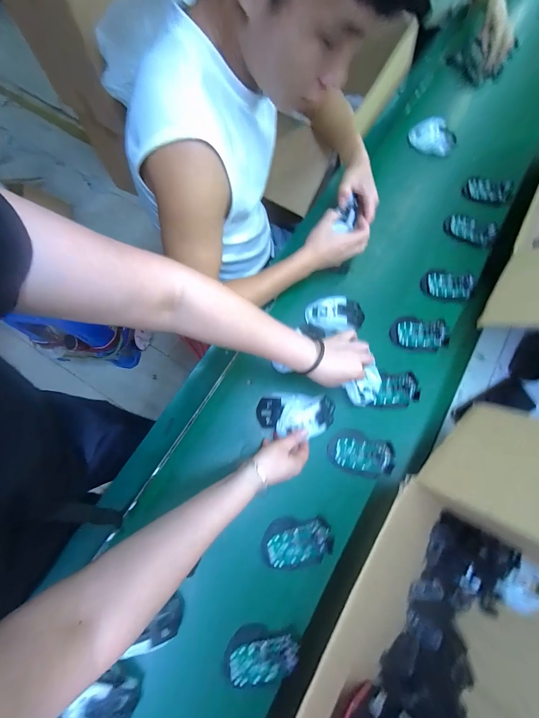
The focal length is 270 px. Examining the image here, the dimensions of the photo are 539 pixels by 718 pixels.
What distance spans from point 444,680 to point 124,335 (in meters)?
1.256

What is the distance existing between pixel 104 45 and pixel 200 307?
1073 millimetres

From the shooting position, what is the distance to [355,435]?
0.501 meters

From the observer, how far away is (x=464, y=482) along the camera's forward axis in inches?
13.60

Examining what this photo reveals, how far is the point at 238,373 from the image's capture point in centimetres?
54.2

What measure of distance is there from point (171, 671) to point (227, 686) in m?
0.084

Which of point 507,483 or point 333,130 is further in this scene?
point 333,130

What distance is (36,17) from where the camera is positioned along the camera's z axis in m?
0.863

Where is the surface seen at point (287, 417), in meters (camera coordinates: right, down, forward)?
(0.029, 0.097, 0.452)

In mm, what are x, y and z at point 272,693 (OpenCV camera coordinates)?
(4, 486, 394)

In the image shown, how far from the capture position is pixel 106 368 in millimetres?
1241

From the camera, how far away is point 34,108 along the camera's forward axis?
68.01 inches

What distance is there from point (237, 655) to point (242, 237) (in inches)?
28.29

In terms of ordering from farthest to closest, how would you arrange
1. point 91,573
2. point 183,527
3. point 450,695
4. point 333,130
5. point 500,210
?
point 500,210 > point 333,130 > point 450,695 > point 183,527 > point 91,573

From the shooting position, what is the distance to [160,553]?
0.961 ft

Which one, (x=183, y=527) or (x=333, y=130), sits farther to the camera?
(x=333, y=130)

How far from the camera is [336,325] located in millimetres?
519

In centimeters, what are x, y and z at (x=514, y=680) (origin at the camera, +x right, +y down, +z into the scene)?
(32.6, 42.9, 36.2)

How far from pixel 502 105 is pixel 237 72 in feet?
4.047

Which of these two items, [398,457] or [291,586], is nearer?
[291,586]

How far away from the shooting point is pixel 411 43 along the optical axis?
0.758m

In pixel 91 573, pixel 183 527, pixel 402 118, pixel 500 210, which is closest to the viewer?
pixel 91 573

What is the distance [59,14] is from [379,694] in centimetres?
171.3
